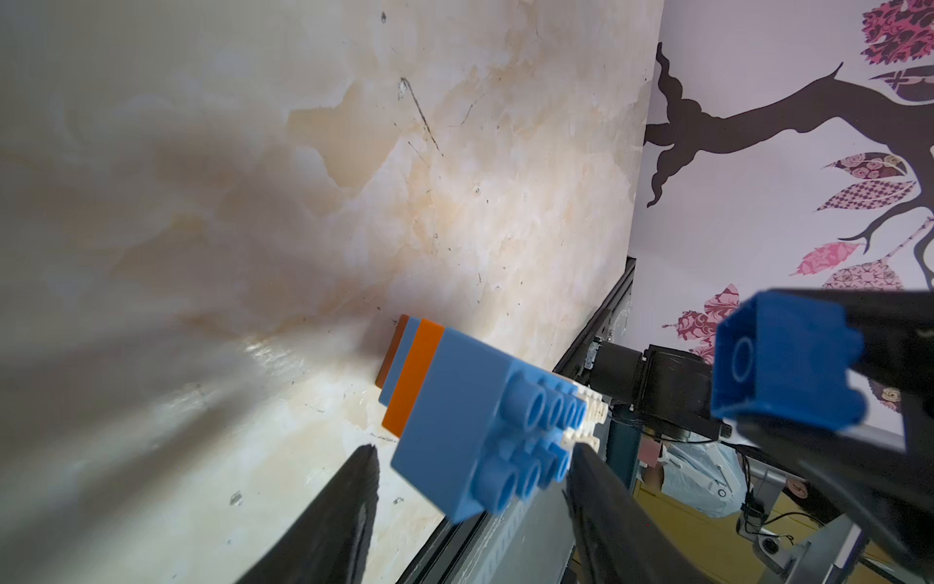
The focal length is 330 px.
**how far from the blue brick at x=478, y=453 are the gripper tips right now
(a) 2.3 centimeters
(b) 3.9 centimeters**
(b) 3.9 centimeters

